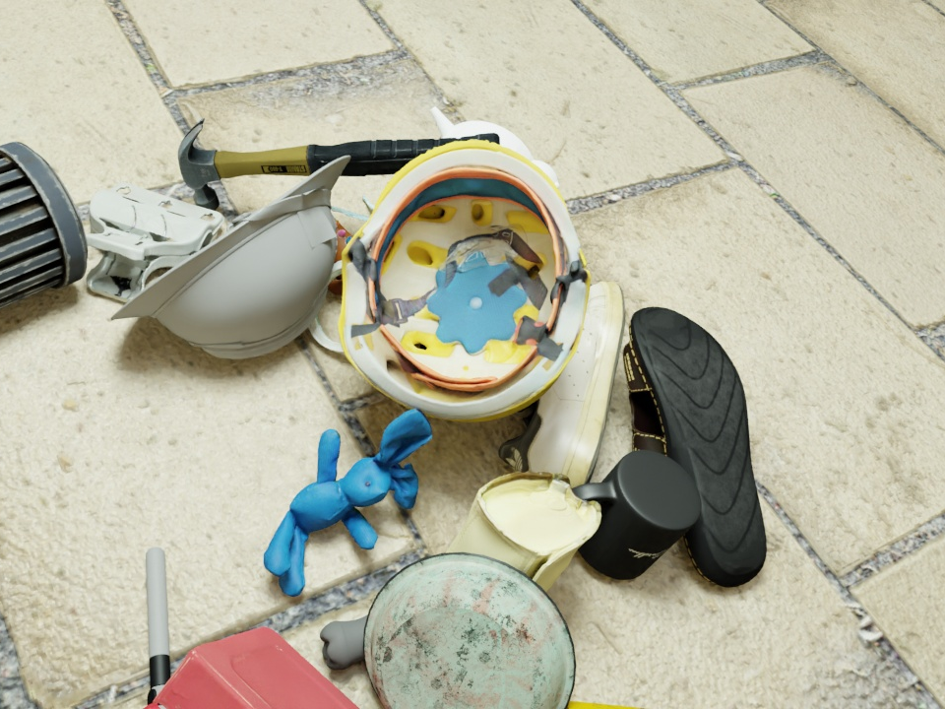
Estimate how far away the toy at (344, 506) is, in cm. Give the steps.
Edges: (419, 411), (284, 593)
Physical size across the line of sight ≈ 18.8 cm
Size in the image = √((419 − 284)² + (593 − 411)²) = 227 px
Focal length ≈ 900 px
Depth = focal length × physical size ÷ size in the image = 900 × 18.8 ÷ 227 = 74.5 cm
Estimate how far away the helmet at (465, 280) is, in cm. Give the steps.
Edges: (463, 140), (463, 421)
Physical size across the line of sight ≈ 24.9 cm
Size in the image = 421 − 140 = 281 px
Depth = focal length × physical size ÷ size in the image = 900 × 24.9 ÷ 281 = 79.8 cm
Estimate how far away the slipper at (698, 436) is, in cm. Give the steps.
Edges: (673, 311), (713, 583)
Physical size across the line of sight ≈ 25.7 cm
Size in the image = √((713 − 673)² + (583 − 311)²) = 275 px
Depth = focal length × physical size ÷ size in the image = 900 × 25.7 ÷ 275 = 84.1 cm
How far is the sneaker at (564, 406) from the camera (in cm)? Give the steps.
Edges: (618, 286), (514, 471)
Physical size across the line of sight ≈ 20.4 cm
Size in the image = √((618 − 514)² + (471 − 286)²) = 212 px
Depth = focal length × physical size ÷ size in the image = 900 × 20.4 ÷ 212 = 86.6 cm
